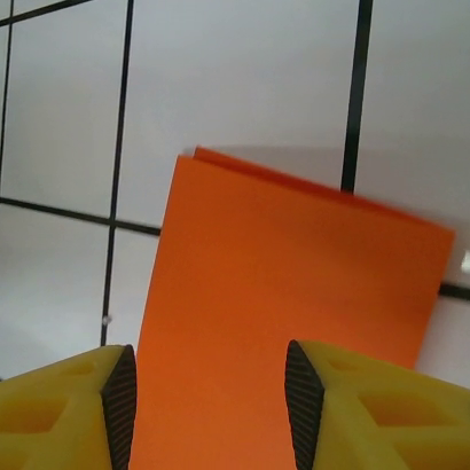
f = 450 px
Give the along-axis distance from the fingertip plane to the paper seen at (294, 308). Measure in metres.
0.04
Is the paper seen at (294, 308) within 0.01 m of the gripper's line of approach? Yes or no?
no
